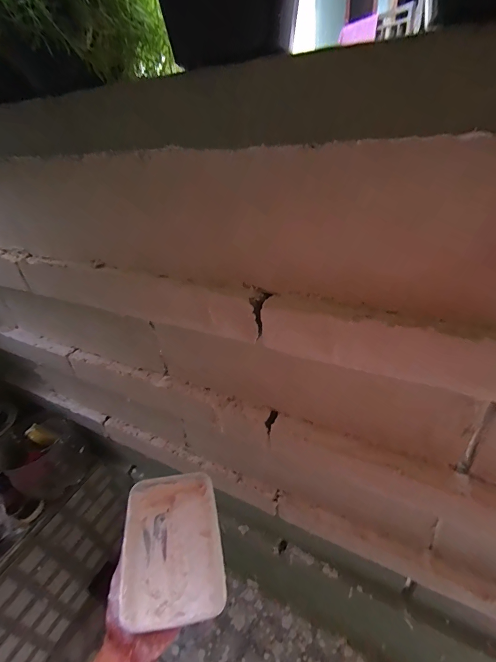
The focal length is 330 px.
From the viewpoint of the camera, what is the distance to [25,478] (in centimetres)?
103.7

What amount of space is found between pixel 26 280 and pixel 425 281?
838mm

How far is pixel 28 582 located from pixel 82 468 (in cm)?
36.2

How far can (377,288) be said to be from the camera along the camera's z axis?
1.450 feet

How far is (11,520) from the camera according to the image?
1.005 metres

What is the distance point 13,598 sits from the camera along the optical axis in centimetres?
100.6

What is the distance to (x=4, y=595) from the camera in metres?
0.977

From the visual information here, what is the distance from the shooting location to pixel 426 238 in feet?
1.354

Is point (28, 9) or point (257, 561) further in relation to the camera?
point (257, 561)

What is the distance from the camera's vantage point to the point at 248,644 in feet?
3.837

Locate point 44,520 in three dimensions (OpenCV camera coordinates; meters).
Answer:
(-0.658, 0.613, 1.051)

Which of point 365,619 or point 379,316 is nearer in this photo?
point 379,316

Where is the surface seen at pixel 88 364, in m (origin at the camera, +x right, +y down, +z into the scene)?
(-0.427, 0.089, 0.872)

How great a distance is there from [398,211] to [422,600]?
3.109 feet

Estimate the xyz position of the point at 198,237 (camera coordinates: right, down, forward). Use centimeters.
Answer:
(-8.7, -16.3, 57.1)

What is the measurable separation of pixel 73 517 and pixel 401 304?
1.314m

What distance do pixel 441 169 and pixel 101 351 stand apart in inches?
33.47

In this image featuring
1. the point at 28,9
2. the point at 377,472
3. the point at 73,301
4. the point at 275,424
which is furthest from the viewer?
the point at 73,301

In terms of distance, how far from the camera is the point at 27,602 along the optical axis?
1054 mm

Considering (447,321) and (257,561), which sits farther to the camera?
(257,561)

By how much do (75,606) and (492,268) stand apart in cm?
168.5

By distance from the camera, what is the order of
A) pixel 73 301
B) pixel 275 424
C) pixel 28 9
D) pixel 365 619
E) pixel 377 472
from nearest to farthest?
pixel 28 9 → pixel 377 472 → pixel 275 424 → pixel 73 301 → pixel 365 619

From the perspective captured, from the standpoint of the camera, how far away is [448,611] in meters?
0.775
